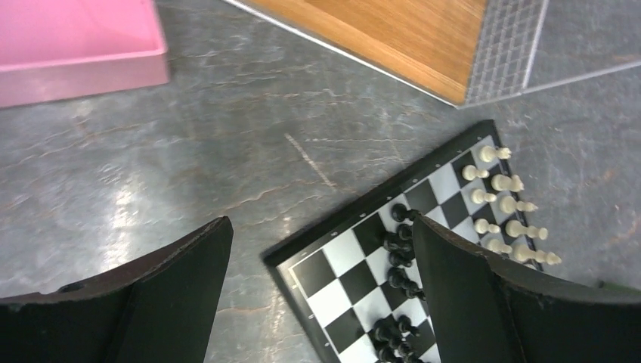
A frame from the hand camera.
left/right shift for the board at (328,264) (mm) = right: 4
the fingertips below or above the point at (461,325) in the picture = above
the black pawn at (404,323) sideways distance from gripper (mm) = right: 77
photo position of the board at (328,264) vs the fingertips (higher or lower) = lower
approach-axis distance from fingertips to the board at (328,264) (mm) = 45
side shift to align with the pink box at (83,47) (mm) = left: 163
